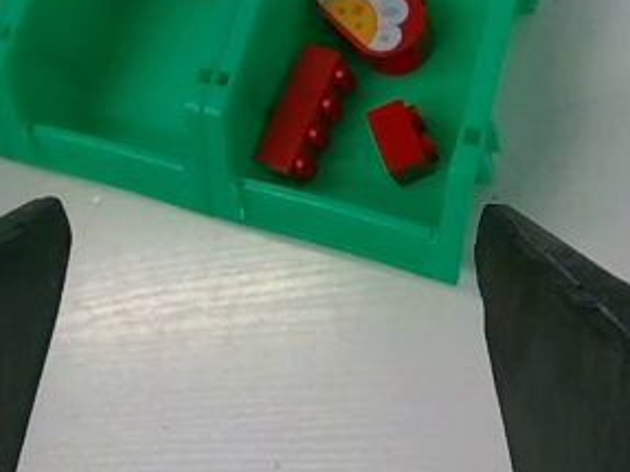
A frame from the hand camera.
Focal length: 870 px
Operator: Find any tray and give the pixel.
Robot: (194, 170)
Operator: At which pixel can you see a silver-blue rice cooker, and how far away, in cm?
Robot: Not found
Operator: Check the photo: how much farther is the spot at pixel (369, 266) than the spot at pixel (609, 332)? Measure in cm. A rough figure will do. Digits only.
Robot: 33
